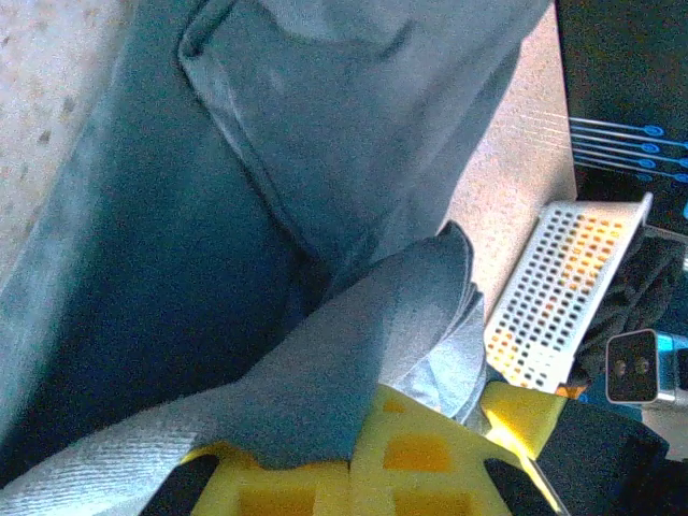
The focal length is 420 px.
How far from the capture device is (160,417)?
0.074 m

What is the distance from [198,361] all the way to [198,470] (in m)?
0.149

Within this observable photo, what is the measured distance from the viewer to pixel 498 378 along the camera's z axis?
0.754 ft

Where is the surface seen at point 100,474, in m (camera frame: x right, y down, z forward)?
(-0.045, 0.040, 0.077)

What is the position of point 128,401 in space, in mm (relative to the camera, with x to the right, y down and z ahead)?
(-92, 62, 177)

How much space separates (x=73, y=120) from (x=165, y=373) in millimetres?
111

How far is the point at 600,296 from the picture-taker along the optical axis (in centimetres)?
45.4

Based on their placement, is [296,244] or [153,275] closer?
[153,275]

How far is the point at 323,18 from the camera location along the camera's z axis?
0.179 m

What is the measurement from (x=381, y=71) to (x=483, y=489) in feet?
0.681

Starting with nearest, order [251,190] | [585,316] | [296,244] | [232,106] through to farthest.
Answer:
[232,106] < [251,190] < [296,244] < [585,316]

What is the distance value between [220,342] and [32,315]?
0.083 metres

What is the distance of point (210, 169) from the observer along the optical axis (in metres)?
0.165

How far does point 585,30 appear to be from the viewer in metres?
0.359

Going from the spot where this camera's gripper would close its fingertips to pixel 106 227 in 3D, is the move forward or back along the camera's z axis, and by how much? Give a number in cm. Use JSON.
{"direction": "forward", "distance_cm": 5.1}

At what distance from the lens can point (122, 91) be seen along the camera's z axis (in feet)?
0.433

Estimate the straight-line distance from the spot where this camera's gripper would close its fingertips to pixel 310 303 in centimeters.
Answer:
13.7

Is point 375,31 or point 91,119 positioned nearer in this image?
point 91,119

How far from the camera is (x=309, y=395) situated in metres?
0.074

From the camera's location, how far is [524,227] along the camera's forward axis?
1.683 feet

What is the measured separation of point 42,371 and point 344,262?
0.140 metres

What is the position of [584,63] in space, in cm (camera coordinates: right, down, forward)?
(23.0, -18.5, 39.6)

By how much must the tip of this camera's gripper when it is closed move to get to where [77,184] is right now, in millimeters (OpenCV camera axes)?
(-86, -58, 39)

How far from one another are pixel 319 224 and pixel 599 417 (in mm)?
167

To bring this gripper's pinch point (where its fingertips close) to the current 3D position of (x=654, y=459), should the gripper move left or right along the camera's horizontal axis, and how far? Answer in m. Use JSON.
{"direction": "right", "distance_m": 0.147}

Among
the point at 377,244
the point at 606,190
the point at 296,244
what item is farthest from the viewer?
the point at 606,190

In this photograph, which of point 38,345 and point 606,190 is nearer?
point 38,345
